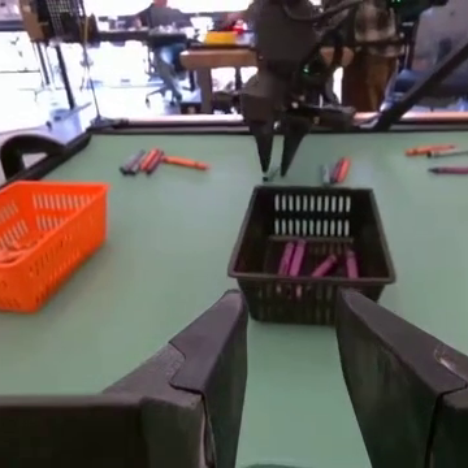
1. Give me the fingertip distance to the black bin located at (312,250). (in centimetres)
30.6 cm
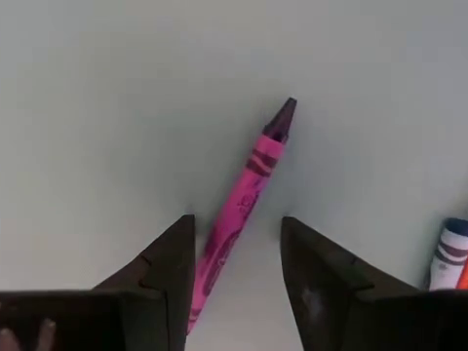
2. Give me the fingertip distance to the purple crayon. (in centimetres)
1.4 cm
